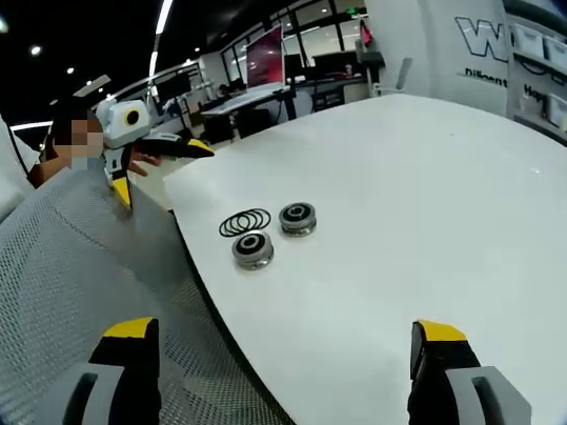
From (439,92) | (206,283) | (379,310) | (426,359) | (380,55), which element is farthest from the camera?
(380,55)

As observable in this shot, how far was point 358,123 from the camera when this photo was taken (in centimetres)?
49.8

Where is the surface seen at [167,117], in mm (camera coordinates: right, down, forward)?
(-1835, -1501, 2957)

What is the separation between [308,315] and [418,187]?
0.211 m

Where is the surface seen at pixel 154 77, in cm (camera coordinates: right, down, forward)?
(-274.6, -284.7, 348.5)

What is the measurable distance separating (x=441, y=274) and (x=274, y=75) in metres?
0.757

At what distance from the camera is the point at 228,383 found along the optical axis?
0.124 meters

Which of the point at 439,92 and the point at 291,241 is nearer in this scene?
the point at 291,241

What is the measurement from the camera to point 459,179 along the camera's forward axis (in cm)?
24.1

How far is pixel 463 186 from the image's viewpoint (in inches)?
8.96

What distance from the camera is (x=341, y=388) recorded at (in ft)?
0.359

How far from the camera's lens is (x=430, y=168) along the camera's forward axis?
0.909ft

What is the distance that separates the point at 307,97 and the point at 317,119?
1276mm

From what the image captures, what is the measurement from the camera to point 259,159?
1.438ft

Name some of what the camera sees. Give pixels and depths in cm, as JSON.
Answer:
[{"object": "wheels", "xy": [251, 246], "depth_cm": 21.6}]

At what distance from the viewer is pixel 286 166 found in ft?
1.245

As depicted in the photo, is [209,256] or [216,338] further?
[209,256]

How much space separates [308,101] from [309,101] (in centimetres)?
1.4
